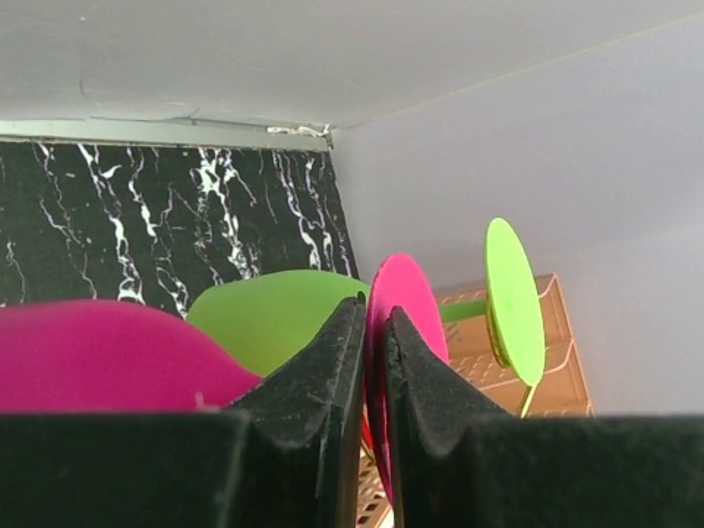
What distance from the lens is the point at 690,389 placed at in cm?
66.4

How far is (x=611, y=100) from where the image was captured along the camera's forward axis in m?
0.677

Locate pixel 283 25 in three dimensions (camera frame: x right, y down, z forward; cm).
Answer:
(-5.3, -18.4, 43.8)

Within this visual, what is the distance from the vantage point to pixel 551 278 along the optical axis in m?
0.641

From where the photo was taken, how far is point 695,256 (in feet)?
2.117

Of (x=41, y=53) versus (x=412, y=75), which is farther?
(x=412, y=75)

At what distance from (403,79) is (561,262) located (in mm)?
307

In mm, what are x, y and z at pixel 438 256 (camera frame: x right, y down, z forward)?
(123, -11, 810)

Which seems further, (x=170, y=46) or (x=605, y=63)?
(x=605, y=63)

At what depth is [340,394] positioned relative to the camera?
0.087 m

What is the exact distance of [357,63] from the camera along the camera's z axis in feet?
1.870

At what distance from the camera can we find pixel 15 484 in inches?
1.27

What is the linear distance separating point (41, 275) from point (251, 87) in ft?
0.838

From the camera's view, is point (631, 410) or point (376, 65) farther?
point (631, 410)

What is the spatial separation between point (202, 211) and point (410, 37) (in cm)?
26.6

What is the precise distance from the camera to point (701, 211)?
2.091 feet

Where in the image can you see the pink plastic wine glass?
(407, 299)

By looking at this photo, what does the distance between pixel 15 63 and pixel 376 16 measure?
26.8cm
